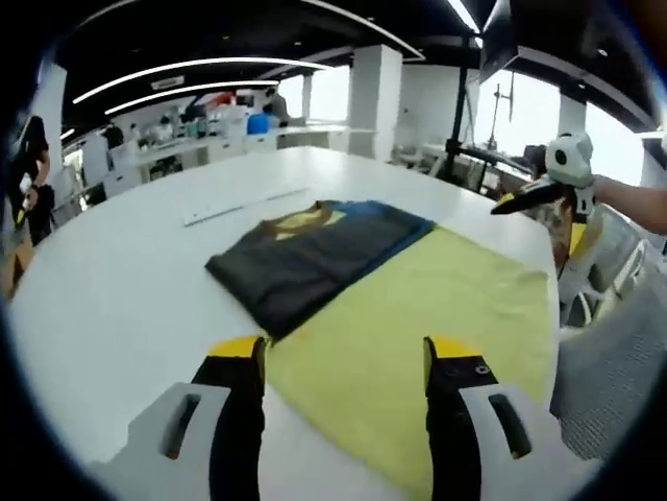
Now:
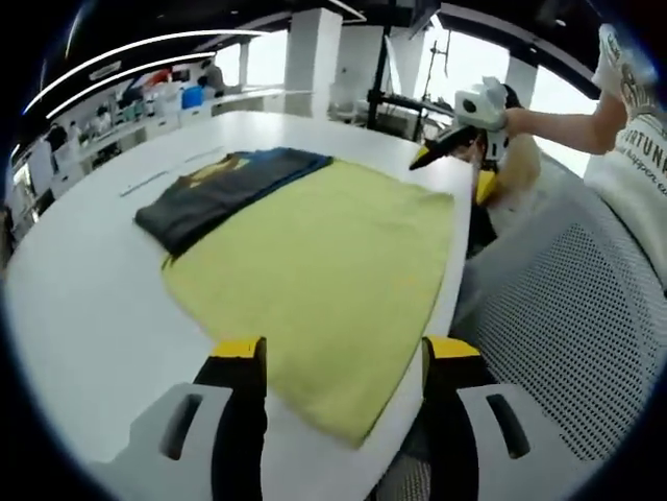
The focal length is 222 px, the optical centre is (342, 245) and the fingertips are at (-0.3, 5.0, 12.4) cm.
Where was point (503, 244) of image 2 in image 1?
[593, 335]
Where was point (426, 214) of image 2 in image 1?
[527, 297]
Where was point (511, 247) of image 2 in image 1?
[599, 339]
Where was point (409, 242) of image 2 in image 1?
[520, 335]
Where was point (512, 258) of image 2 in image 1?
[600, 351]
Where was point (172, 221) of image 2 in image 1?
[265, 287]
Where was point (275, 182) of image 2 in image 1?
[383, 251]
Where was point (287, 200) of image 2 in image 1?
[398, 278]
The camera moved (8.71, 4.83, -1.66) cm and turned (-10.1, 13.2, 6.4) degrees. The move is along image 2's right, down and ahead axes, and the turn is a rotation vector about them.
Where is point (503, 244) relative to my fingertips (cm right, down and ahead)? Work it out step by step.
Match in image 1: (593, 335)
Lens distortion: too large to triangulate
Estimated depth ~ 20.1 cm
Right of the camera ~ 18.1 cm
Down from the camera ~ -0.1 cm
From the fingertips = (right, down, depth) - fingertips = (18.1, -0.1, 20.1) - (-0.3, 5.0, 12.4) = (18.4, -5.1, 7.7) cm
Would closing now pinch that exact spot? no
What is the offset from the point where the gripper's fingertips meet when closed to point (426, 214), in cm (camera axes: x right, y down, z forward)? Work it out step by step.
Match in image 1: (527, 297)
Lens distortion: too large to triangulate
Estimated depth ~ 30.3 cm
Right of the camera ~ 12.2 cm
Down from the camera ~ -4.5 cm
From the fingertips = (right, down, depth) - fingertips = (12.2, -4.5, 30.3) - (-0.3, 5.0, 12.4) = (12.5, -9.5, 17.9) cm
Would closing now pinch that exact spot? no
